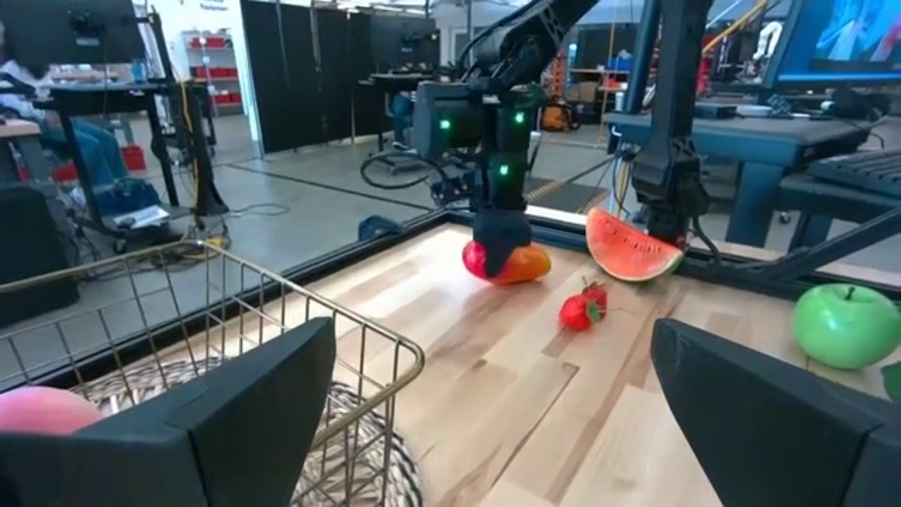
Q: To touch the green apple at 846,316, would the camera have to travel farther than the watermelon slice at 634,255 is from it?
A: no
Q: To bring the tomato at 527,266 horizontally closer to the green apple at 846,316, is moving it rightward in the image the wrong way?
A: no
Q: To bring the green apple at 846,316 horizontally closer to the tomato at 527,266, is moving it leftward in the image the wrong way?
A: no
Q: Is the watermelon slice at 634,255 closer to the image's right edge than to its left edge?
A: yes
